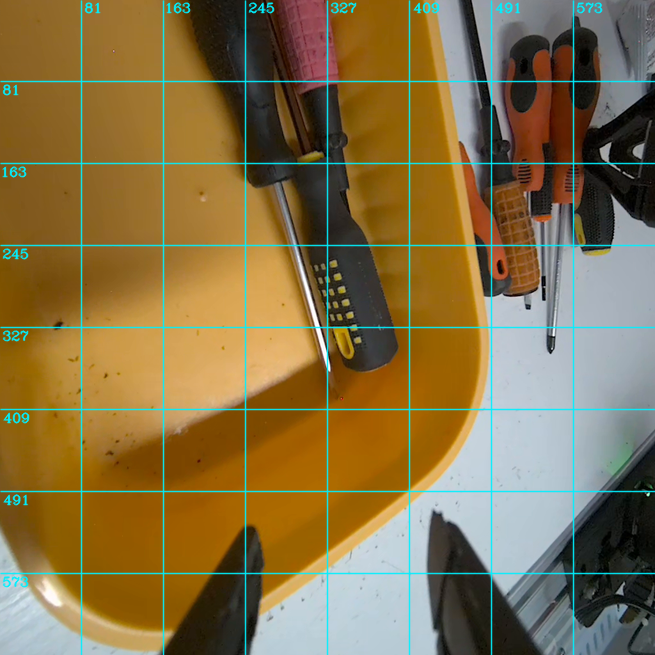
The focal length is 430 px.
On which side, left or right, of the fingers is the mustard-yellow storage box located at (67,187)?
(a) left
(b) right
(a)
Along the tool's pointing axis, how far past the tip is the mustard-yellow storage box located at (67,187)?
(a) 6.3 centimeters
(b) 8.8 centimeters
(b)
